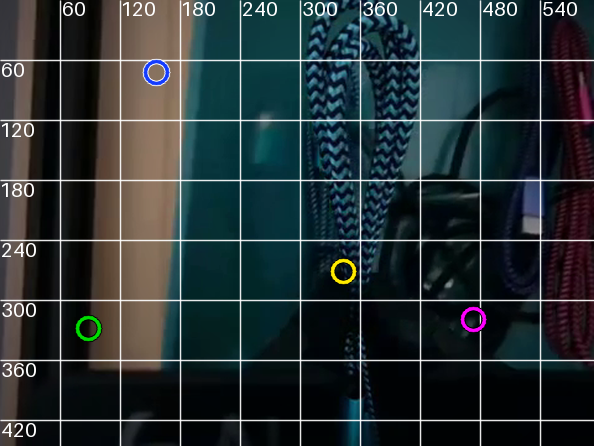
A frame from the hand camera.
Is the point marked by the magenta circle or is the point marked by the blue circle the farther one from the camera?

the point marked by the blue circle

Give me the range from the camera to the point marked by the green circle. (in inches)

about 7.9 inches

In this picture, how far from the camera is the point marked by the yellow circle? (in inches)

about 4.0 inches

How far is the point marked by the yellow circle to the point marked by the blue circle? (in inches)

about 6.4 inches

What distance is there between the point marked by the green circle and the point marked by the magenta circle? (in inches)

about 7.2 inches

